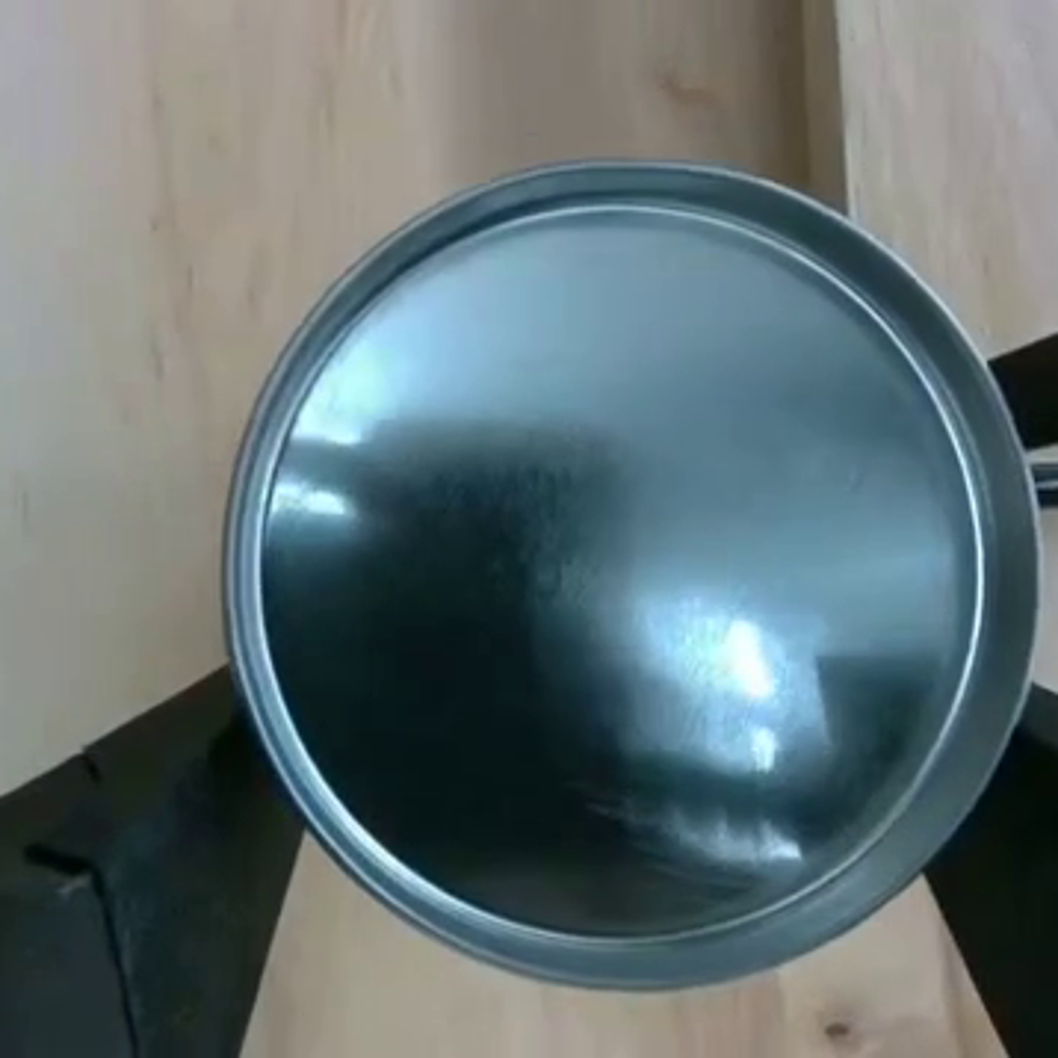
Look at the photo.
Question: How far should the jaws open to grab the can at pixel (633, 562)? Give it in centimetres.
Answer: Around 6.9 centimetres.

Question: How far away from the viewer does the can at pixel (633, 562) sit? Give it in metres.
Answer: Around 0.084 metres.

